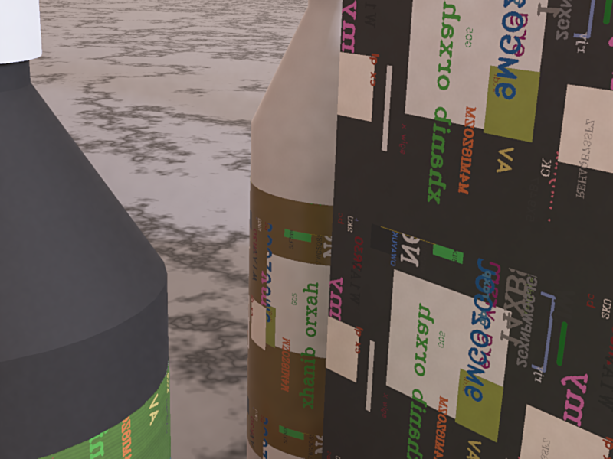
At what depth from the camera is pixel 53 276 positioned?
124mm

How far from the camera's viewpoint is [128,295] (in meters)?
0.13

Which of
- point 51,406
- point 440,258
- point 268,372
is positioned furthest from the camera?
point 268,372

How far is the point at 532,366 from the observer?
179mm

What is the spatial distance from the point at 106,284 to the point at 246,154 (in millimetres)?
629

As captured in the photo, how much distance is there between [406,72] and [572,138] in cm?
4.2

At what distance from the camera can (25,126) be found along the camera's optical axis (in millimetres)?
130

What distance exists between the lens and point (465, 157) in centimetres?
18.2

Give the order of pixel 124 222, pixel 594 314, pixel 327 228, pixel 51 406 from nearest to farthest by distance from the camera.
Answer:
pixel 51 406 → pixel 124 222 → pixel 594 314 → pixel 327 228

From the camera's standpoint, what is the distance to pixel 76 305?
0.12 m

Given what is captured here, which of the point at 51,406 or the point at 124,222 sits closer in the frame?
the point at 51,406

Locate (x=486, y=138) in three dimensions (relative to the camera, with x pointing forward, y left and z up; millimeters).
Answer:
(177, -37, 19)

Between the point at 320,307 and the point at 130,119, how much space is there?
686mm

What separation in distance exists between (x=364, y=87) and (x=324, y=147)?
1.44 inches

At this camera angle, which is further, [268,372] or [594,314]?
[268,372]

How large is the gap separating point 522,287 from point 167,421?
7.7cm

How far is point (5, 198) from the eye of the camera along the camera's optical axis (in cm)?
12.3

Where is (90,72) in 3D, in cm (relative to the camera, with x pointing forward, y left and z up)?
(122.1, 31.0, 22.5)

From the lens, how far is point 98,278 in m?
0.13

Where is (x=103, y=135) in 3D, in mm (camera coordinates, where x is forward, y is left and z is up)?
(811, 193, 89)

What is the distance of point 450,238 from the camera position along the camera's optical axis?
0.619 ft
